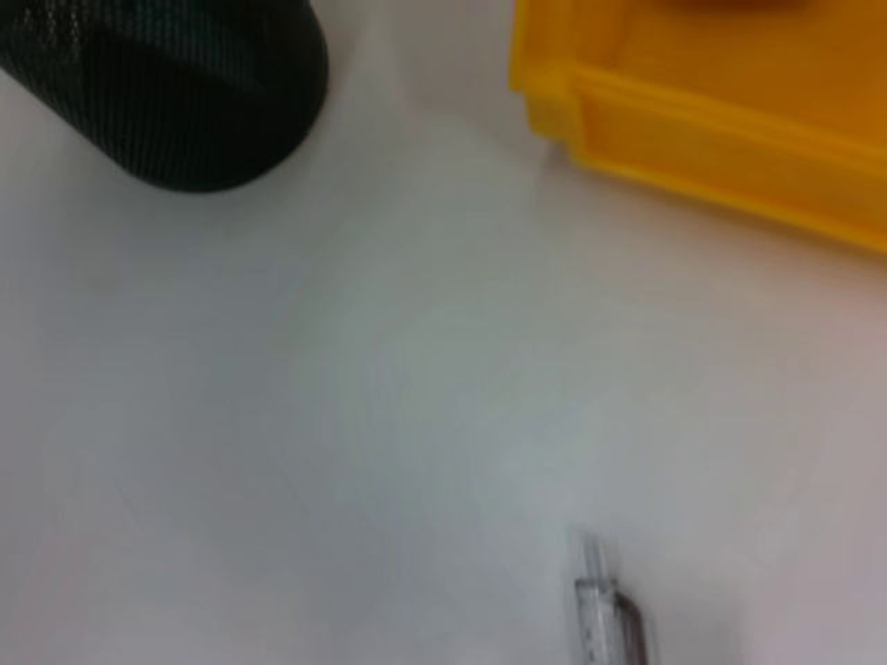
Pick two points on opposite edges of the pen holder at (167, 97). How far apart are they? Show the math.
Actual span ~ 8.4 cm
Opposite edges: (36, 96), (327, 96)
Span in pixels = 327 - 36 = 291 px
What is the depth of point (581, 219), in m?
0.244
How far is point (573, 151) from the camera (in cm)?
21.0
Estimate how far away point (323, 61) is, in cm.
26.0
